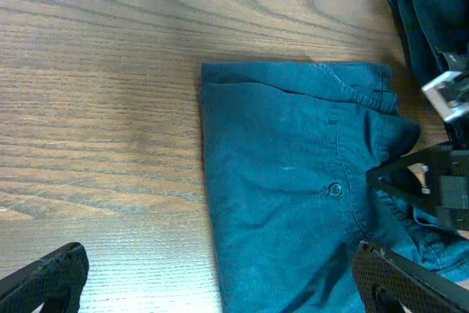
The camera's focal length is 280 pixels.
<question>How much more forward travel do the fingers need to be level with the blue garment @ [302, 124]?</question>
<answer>approx. 22.3 cm</answer>
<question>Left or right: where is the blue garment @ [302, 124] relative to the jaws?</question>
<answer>right</answer>
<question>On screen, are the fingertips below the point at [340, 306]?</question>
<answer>no</answer>
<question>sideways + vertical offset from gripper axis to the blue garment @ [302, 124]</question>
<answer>right 8.9 cm / down 3.2 cm</answer>
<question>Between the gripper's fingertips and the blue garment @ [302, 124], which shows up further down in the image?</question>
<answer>the gripper's fingertips</answer>
